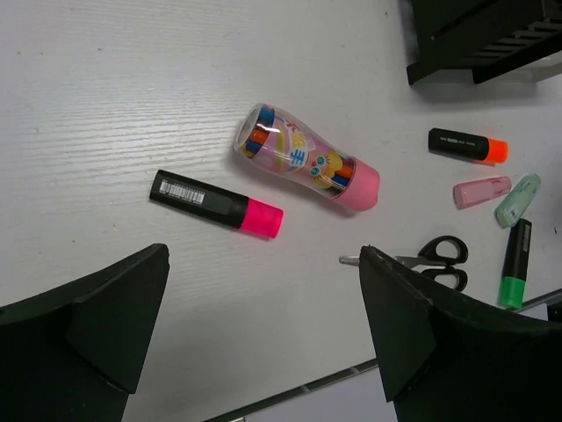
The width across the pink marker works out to 25 mm.
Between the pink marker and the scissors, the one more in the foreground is the pink marker.
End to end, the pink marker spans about 102 mm.
